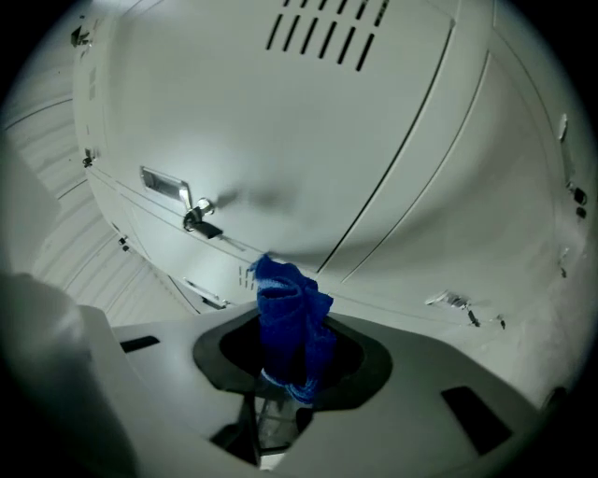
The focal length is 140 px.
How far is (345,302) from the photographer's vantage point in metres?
0.208

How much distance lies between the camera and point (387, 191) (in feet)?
0.311

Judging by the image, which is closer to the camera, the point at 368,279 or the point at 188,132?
the point at 188,132

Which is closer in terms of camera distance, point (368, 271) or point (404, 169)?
point (404, 169)

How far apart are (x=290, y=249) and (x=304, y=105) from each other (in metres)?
0.130

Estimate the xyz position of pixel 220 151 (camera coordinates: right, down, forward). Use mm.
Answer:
(-66, -71, 100)

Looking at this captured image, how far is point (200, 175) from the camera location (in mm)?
117

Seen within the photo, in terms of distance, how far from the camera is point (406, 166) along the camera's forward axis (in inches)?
3.15

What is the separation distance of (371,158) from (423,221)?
7.4 centimetres

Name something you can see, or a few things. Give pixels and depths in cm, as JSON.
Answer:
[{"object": "bunched blue cloth", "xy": [292, 313], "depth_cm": 7.9}, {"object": "grey locker doors", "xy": [280, 120], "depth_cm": 8.0}]

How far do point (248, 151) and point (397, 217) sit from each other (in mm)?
134

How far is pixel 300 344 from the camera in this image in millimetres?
78

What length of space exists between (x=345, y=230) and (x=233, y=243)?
13.5 centimetres

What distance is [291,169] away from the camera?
0.331 feet

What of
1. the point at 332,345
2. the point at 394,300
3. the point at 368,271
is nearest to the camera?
the point at 332,345

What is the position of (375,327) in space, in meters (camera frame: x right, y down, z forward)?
(0.047, 0.056, 0.071)

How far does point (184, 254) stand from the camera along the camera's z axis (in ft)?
0.741

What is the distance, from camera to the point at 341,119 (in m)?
0.073
